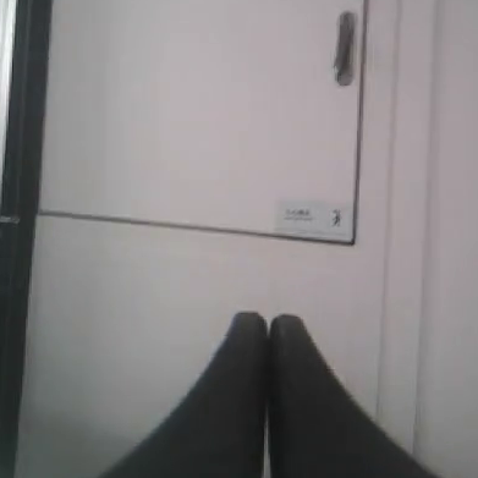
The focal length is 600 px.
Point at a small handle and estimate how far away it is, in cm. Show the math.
Location: (347, 22)
Edge pixels: (343, 86), (345, 11)
Apparent span = sqrt((345 - 343)**2 + (86 - 11)**2) = 75 px
True span ~ 14.4 cm
Distance = focal length * true span / apparent span = 600 * 14.4 / 75 = 115.2 cm
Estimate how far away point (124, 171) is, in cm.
139.5
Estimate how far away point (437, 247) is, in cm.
109.5
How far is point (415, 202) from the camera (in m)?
1.116
